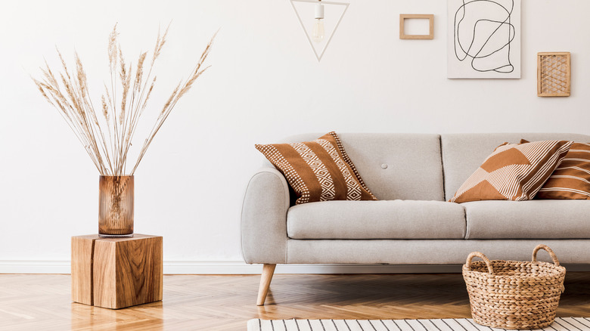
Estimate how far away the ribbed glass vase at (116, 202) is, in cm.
271.7
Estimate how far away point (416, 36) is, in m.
3.668
